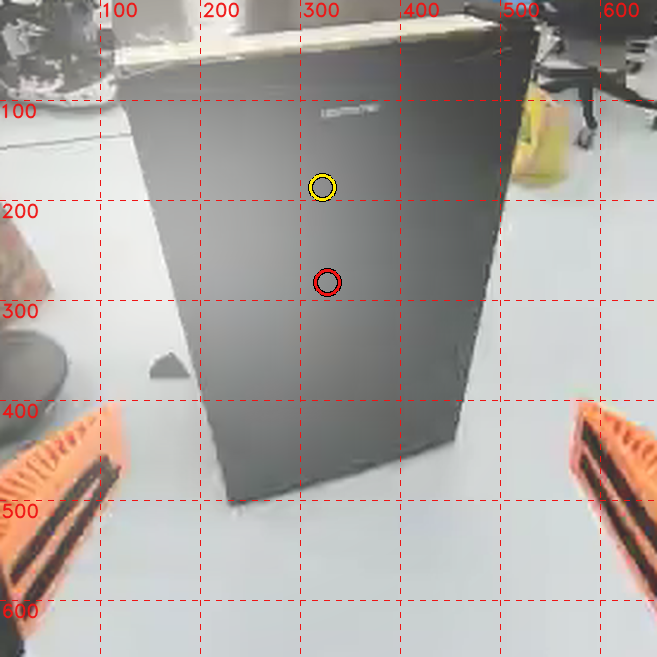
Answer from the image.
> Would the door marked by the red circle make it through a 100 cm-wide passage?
Yes.
